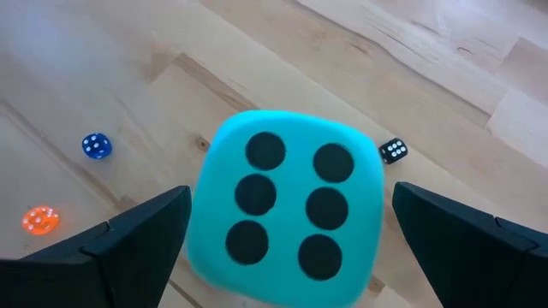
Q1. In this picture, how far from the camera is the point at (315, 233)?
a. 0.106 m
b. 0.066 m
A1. a.

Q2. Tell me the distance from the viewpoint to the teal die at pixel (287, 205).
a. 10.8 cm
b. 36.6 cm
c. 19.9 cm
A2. a.

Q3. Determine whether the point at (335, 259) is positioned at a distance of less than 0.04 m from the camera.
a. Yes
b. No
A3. b.

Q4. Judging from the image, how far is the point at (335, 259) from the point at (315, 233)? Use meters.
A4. 0.012 m

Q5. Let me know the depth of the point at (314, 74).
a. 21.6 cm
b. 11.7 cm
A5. a.

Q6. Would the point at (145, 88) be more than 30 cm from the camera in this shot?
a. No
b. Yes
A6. a.

